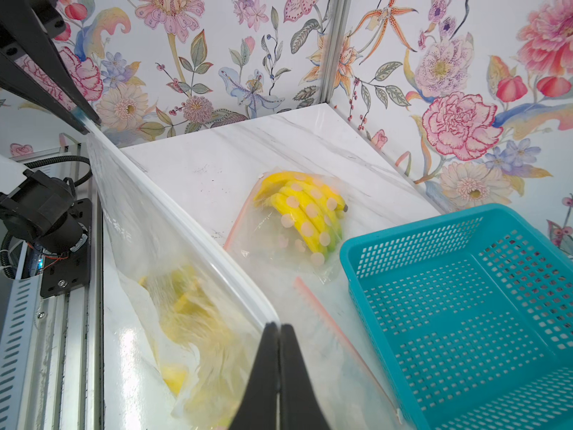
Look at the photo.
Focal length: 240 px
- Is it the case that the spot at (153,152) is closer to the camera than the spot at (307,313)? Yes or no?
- No.
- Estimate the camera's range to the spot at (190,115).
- Roughly 72.9 cm.
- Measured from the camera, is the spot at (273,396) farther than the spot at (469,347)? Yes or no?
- No.
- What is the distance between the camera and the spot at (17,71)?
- Roughly 14.0 cm.
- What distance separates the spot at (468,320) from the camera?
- Roughly 42.9 cm.
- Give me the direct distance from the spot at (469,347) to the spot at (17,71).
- Roughly 60.0 cm.
